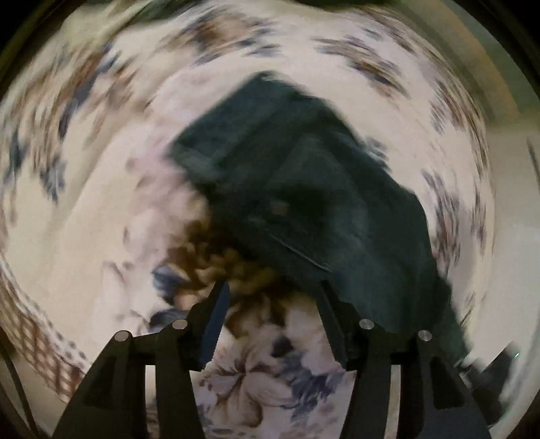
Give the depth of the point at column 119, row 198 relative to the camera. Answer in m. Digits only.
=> 0.164
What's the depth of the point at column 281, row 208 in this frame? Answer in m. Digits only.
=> 0.188
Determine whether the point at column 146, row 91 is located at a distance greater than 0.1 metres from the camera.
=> yes
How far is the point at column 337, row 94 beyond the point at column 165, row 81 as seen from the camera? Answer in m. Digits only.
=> 0.080
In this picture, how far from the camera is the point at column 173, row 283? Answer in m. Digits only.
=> 0.173
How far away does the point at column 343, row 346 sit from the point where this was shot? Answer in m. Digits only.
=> 0.068
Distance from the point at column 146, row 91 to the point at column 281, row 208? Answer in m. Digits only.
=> 0.223
